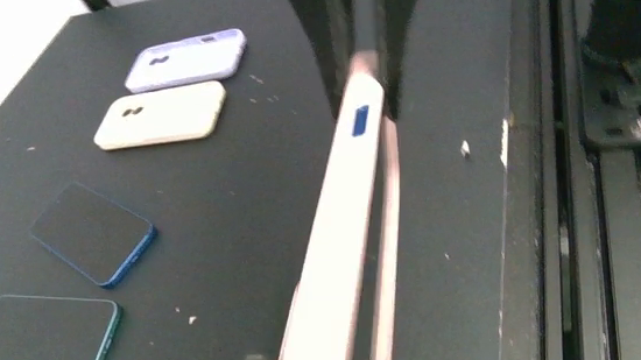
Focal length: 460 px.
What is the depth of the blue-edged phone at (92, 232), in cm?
43.6
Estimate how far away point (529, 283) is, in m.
0.294
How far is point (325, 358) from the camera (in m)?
0.086
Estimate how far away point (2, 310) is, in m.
0.415
